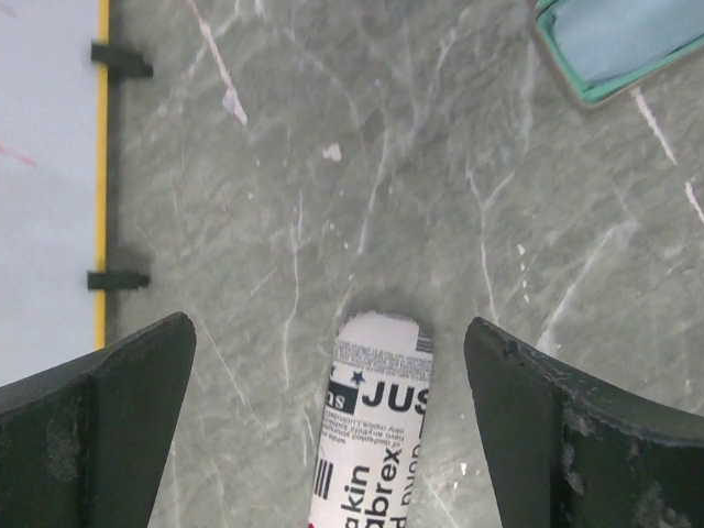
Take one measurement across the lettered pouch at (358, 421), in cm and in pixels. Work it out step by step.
Physical size ≈ 5.9 cm
Edges: (323, 416), (420, 432)
Apparent size = sqrt((420 - 323)^2 + (432 - 416)^2) = 98 px
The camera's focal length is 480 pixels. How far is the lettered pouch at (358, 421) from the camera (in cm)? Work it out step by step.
Distance = focal length * physical size / apparent size = 480 * 5.9 / 98 = 28.9 cm
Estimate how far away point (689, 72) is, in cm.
27.7
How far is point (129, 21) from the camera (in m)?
0.340
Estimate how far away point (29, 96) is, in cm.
28.9
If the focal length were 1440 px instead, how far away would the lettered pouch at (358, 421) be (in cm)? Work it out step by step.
Distance = focal length * physical size / apparent size = 1440 * 5.9 / 98 = 86.7 cm
